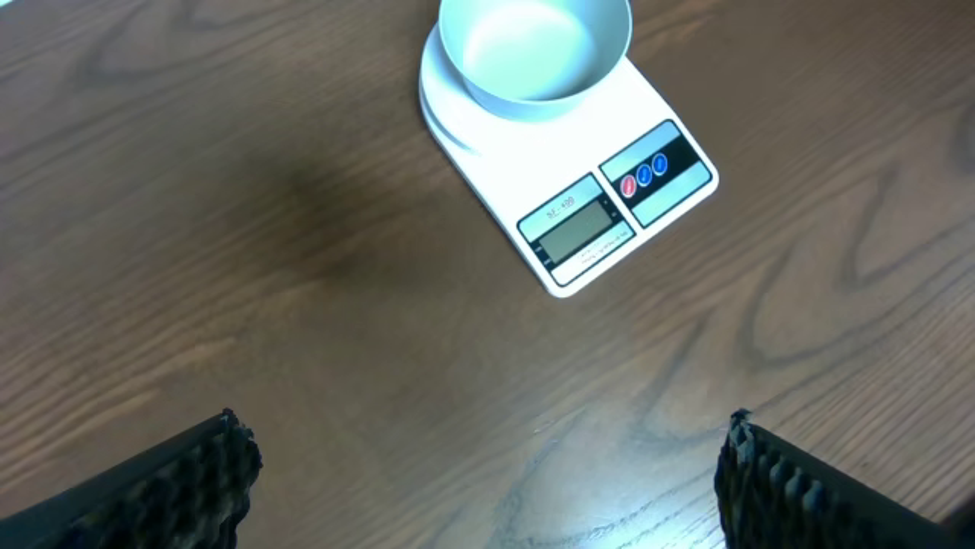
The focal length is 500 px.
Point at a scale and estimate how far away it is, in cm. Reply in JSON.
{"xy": [587, 177], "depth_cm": 34.8}
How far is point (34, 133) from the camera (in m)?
0.38
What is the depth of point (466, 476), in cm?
32.5
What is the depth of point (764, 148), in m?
0.38
